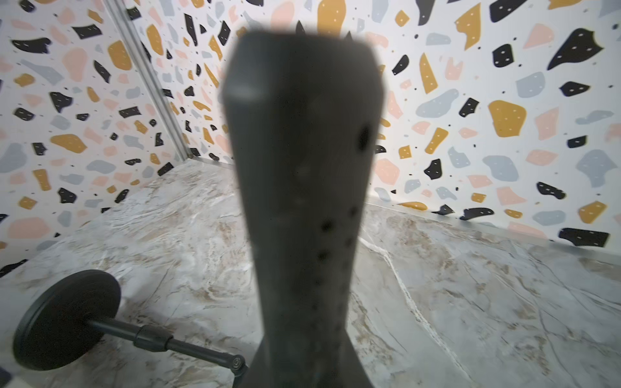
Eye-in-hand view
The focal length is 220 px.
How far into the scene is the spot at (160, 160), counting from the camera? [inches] ~29 inches.
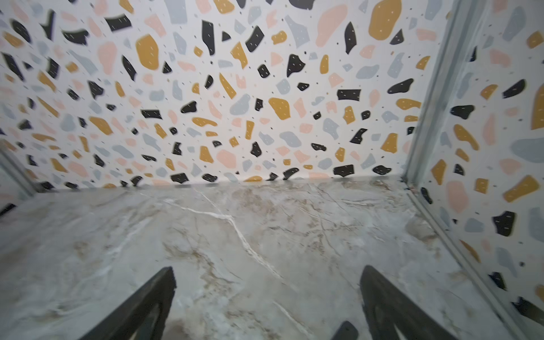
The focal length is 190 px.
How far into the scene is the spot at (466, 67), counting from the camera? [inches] ~14 inches.
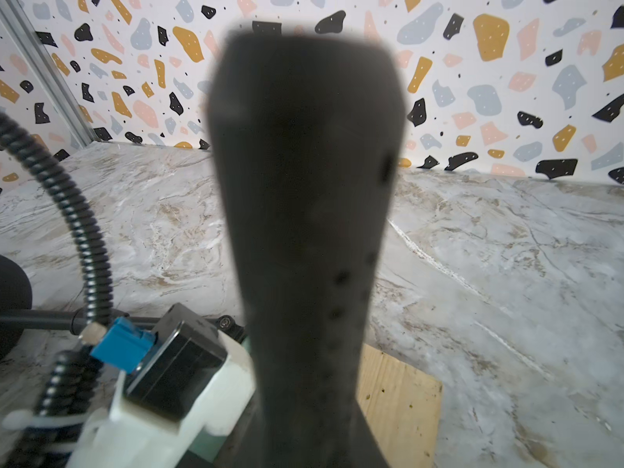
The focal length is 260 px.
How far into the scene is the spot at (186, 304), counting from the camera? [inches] ~12 inches.
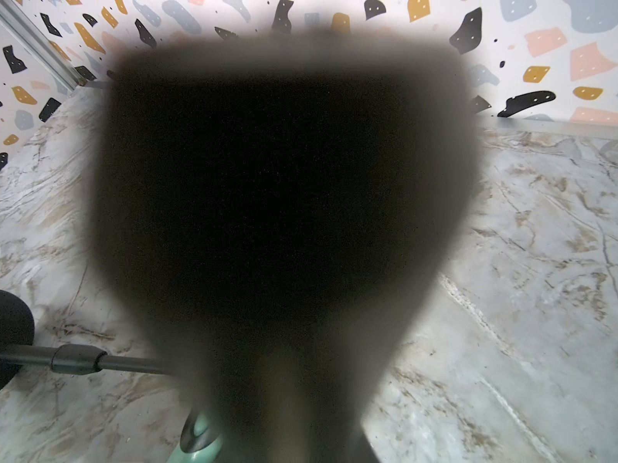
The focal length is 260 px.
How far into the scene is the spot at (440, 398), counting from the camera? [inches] ~9 inches.
